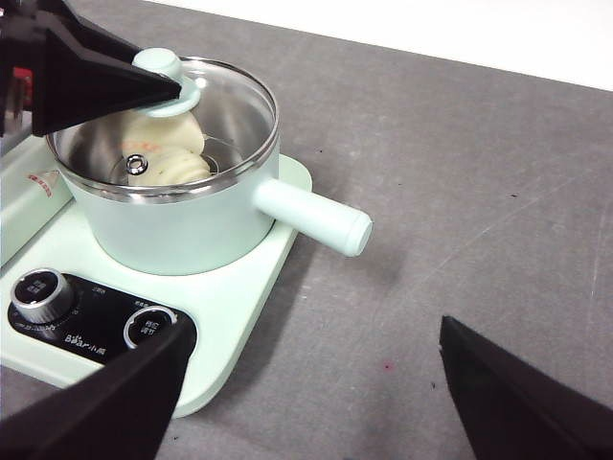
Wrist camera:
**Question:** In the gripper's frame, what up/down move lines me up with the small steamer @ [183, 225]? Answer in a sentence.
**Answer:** Move the gripper 3.0 cm down.

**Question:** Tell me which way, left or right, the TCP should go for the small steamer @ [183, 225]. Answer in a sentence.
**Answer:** Pretty sure it's left.

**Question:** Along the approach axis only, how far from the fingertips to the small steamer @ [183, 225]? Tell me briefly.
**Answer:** 16.4 cm along the approach axis.

